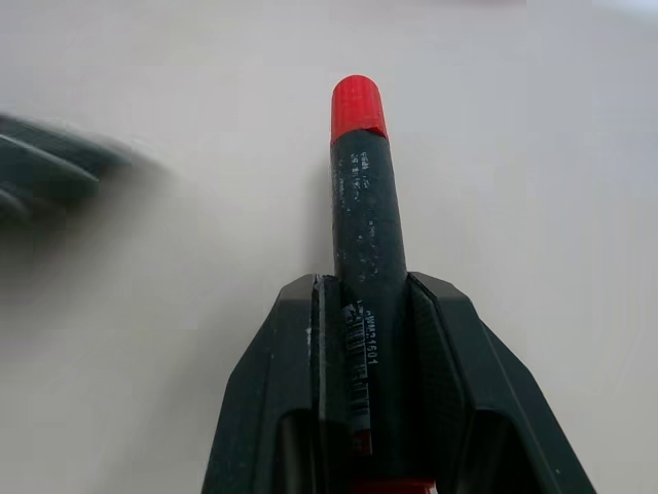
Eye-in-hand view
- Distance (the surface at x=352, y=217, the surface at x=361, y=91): 5 cm
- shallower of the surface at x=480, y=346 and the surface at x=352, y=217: The surface at x=480, y=346
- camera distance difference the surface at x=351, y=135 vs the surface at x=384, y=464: 4 cm
